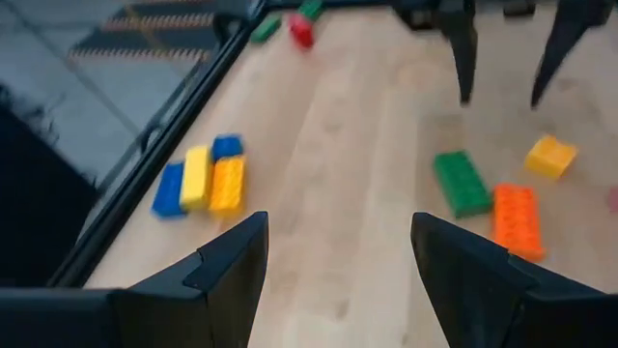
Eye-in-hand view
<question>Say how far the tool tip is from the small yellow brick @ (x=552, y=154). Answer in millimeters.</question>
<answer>Around 284 millimeters, I'd say.</answer>
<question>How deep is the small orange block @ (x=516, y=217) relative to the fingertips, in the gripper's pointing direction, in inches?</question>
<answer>About 5.3 inches, forward only.</answer>
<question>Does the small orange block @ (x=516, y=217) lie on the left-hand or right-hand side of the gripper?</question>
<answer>Pretty sure it's right.</answer>
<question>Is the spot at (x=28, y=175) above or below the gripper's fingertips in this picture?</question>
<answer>In the picture, the spot at (x=28, y=175) is above the gripper's fingertips.</answer>
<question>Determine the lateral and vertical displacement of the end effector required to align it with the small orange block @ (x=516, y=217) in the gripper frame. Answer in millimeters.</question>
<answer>Move 159 millimeters to the right and 63 millimeters down.</answer>
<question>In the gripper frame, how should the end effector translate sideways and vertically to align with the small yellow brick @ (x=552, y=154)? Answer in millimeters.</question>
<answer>To line the gripper up with the small yellow brick @ (x=552, y=154) in its own frame, it should move 215 millimeters to the right and 23 millimeters down.</answer>
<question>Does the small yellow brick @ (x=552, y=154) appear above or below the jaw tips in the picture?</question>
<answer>In the picture, the small yellow brick @ (x=552, y=154) is above the jaw tips.</answer>
